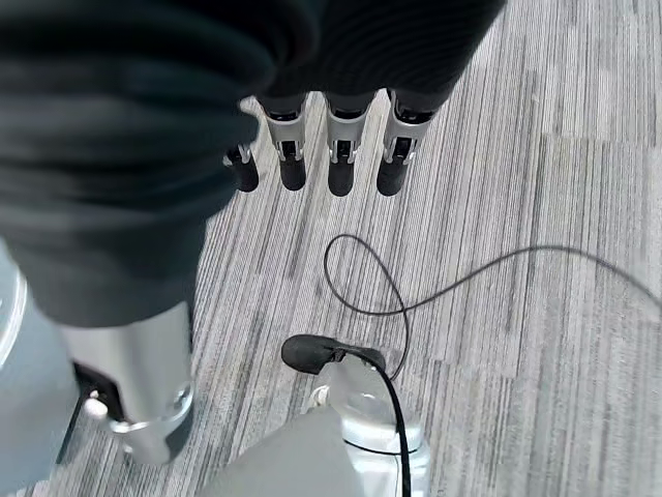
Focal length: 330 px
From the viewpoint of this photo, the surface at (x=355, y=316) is 60cm away.
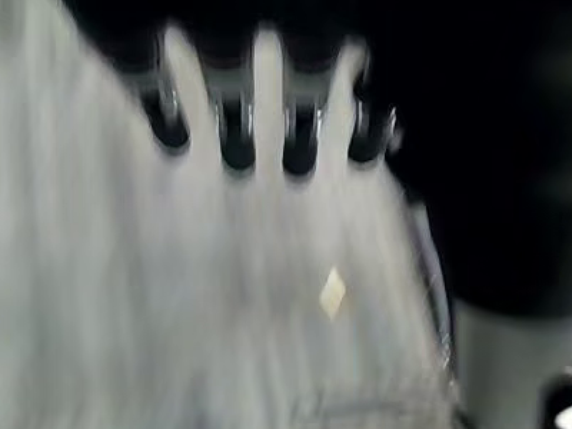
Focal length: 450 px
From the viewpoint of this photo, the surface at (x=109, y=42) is 12cm away.
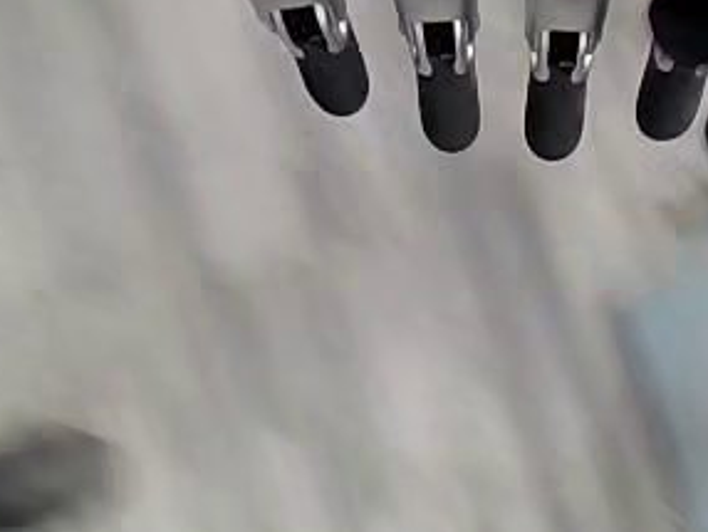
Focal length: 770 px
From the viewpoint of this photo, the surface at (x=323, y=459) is 64cm away.
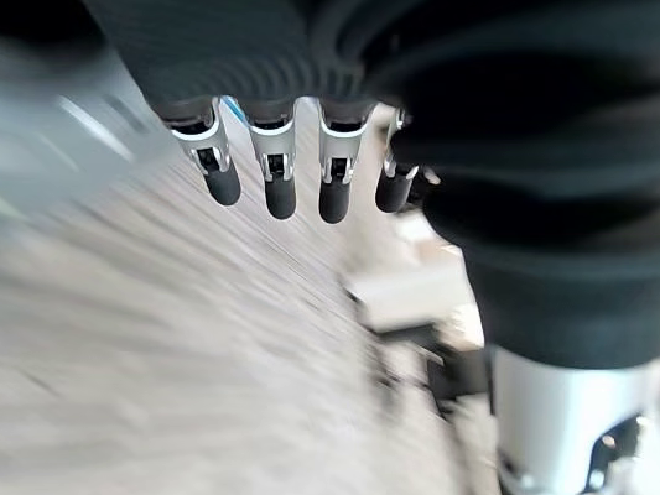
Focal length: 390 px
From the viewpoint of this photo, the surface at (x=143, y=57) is 10cm away.
